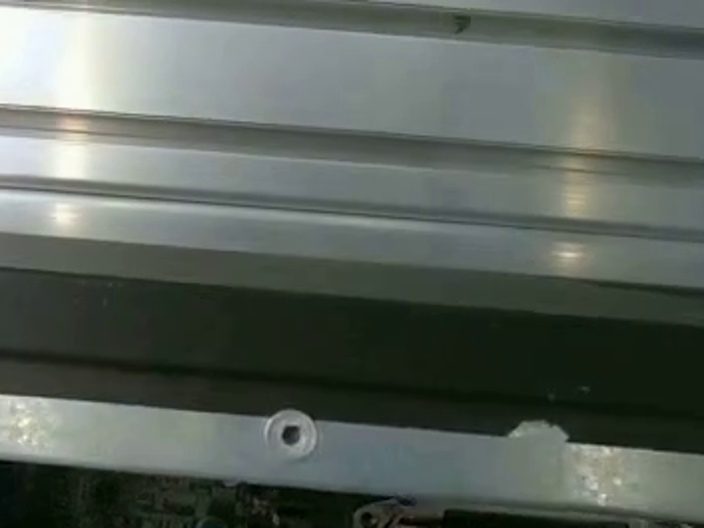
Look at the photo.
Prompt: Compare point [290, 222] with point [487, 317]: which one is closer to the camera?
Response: Point [487, 317] is nearer the lens.

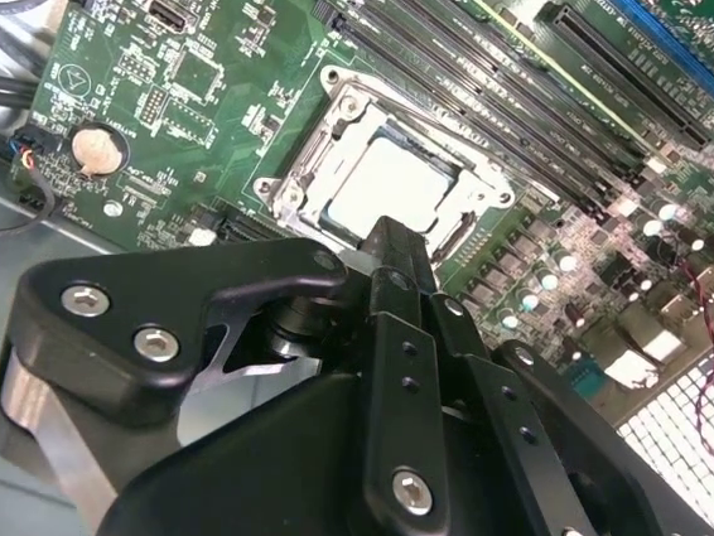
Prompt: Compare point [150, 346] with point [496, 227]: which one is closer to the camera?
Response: Point [150, 346] is nearer the lens.

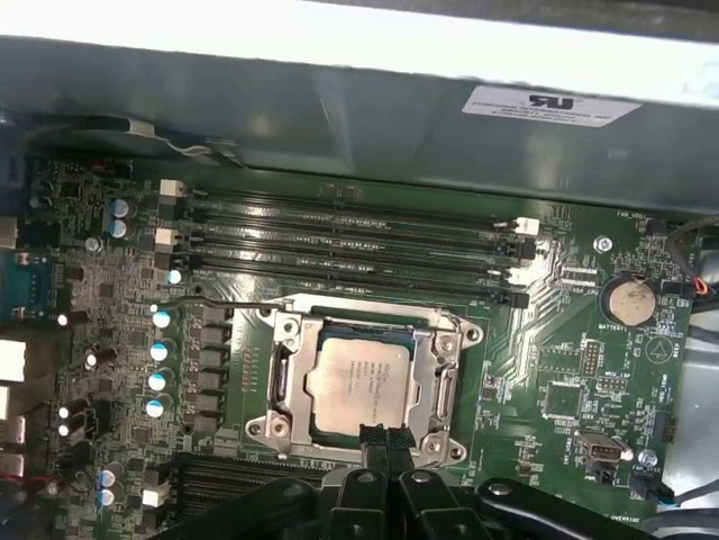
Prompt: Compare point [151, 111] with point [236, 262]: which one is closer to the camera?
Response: Point [151, 111] is nearer the lens.

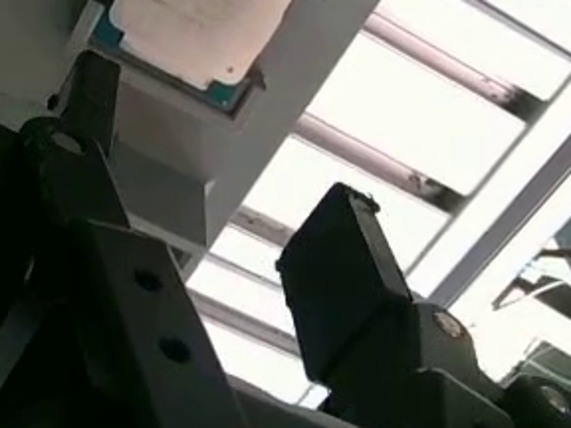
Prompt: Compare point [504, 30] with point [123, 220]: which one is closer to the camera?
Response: Point [123, 220] is nearer the lens.

